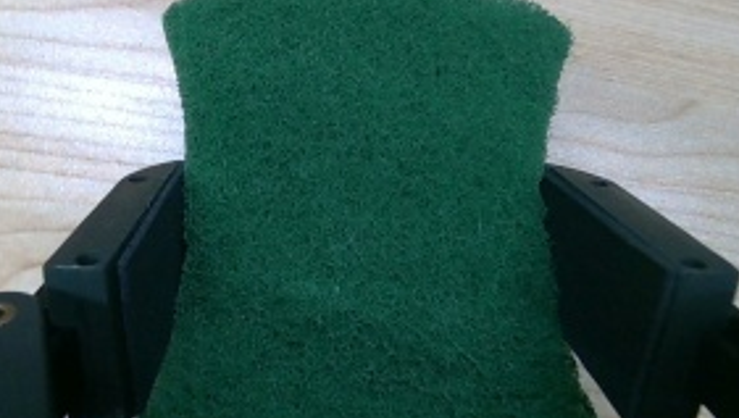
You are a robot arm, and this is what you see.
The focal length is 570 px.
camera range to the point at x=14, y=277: 4 inches
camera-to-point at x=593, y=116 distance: 5 inches
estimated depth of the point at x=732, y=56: 6 inches
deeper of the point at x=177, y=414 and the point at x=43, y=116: the point at x=43, y=116
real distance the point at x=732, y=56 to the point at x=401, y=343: 5 inches
